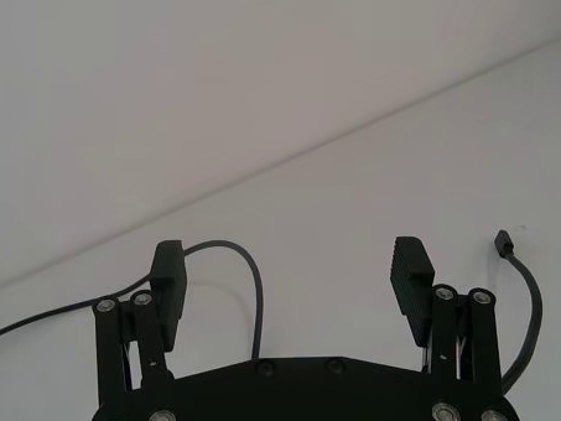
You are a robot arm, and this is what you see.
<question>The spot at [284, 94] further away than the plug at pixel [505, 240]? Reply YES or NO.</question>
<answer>YES</answer>
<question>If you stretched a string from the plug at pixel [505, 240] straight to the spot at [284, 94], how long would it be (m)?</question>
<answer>~0.296 metres</answer>
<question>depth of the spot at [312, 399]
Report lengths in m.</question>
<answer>Somewhere near 0.104 metres.</answer>
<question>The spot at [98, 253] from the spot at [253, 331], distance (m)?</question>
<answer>~0.206 metres</answer>
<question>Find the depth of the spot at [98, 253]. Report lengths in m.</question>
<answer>The camera is 0.492 metres from the spot at [98, 253].</answer>
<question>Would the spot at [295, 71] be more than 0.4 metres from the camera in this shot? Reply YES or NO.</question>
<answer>YES</answer>
